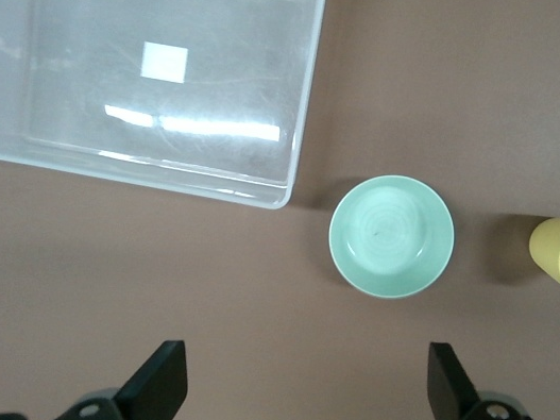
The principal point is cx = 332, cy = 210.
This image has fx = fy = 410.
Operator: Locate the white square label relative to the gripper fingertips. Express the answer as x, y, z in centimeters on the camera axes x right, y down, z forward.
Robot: (-16.3, -21.6, 26.0)
